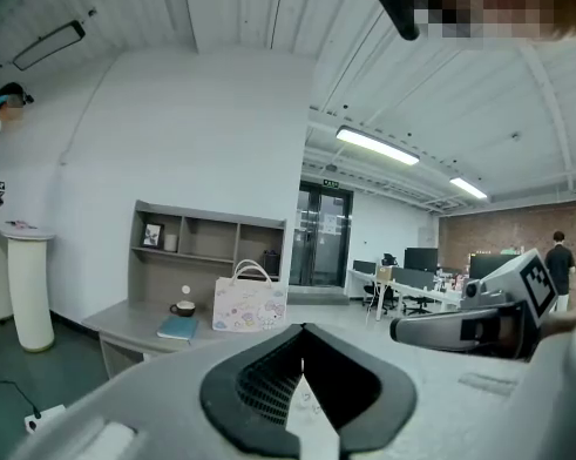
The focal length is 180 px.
Question: Determine whether point (182, 317) or point (436, 193) is closer to the camera.
1. point (182, 317)
2. point (436, 193)
Answer: 1

Question: Tell me: point (296, 284) or point (322, 149), which is nearer the camera?
1. point (322, 149)
2. point (296, 284)
Answer: 1

Question: Need depth of point (273, 318) from the camera.
1. 44 cm
2. 84 cm
Answer: 2

Question: Which lies at a shorter distance from the camera: point (377, 132) or point (265, 117)?
1. point (377, 132)
2. point (265, 117)
Answer: 2

